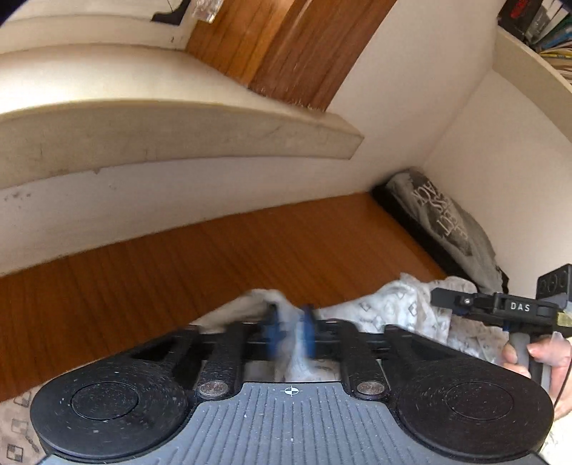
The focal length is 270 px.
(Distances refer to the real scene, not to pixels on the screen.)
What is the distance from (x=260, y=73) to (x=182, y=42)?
0.331ft

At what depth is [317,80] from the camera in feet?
0.514

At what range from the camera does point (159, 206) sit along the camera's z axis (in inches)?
6.49

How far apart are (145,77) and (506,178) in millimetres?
777

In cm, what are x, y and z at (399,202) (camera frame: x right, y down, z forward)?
(19.1, -7.7, 45.1)

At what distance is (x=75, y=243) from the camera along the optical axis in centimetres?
12.8

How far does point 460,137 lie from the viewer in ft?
1.894

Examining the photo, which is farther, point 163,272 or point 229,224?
point 229,224

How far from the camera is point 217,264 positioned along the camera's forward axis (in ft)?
0.633

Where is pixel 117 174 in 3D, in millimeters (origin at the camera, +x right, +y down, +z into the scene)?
(-97, -40, 122)

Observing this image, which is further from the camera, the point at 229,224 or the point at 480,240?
the point at 480,240

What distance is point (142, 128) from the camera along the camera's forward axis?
0.082 metres

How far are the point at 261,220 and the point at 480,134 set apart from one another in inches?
25.94

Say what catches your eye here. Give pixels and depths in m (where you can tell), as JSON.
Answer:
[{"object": "white patterned garment", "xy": [400, 307]}, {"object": "folded grey printed shirt", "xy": [446, 222], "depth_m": 0.467}]

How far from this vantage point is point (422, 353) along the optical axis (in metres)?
0.080

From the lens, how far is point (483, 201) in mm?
589

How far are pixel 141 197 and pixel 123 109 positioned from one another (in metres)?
0.088

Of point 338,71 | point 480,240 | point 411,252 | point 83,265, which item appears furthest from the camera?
point 480,240
